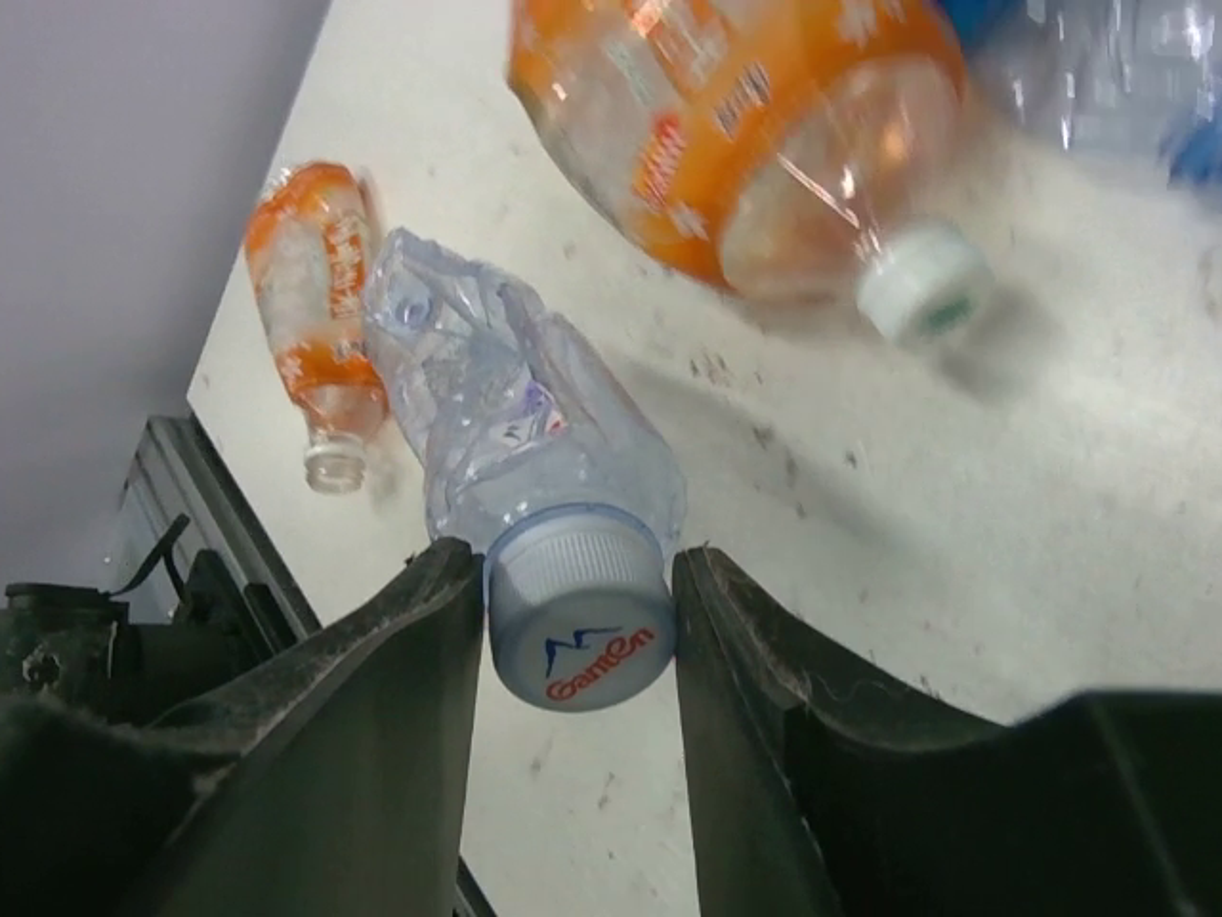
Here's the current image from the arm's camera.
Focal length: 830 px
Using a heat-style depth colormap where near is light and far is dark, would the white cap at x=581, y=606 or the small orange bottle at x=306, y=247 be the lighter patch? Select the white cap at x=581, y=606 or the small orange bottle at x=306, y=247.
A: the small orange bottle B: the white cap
B
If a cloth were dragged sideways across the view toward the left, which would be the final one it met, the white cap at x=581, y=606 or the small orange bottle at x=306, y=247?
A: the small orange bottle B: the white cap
A
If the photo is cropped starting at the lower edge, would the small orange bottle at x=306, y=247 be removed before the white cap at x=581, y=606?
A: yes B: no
B
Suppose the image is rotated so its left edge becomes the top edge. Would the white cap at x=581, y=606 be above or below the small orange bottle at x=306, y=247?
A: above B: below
B
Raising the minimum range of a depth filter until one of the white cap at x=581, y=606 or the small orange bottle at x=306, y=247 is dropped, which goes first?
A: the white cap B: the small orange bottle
A
